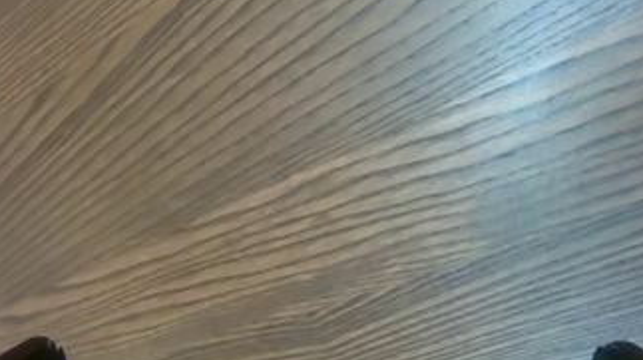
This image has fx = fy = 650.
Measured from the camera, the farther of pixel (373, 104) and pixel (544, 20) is pixel (373, 104).
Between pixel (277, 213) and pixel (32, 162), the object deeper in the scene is pixel (32, 162).
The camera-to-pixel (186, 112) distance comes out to 37.0 cm.
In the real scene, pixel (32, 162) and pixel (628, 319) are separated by 37.4 cm, point to point.
